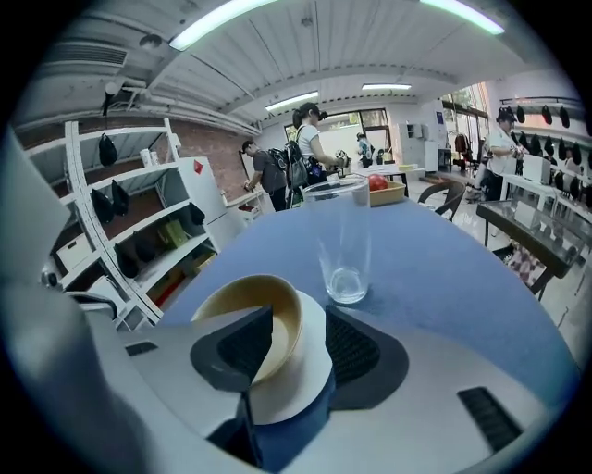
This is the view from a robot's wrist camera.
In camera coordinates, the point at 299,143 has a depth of 105 centimeters.
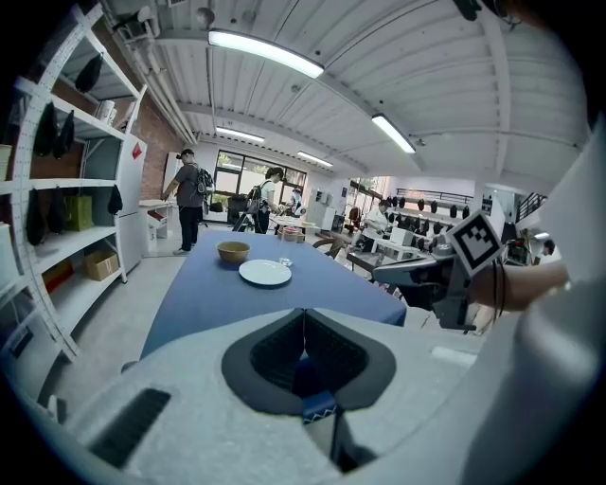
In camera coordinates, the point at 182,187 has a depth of 173 centimeters.
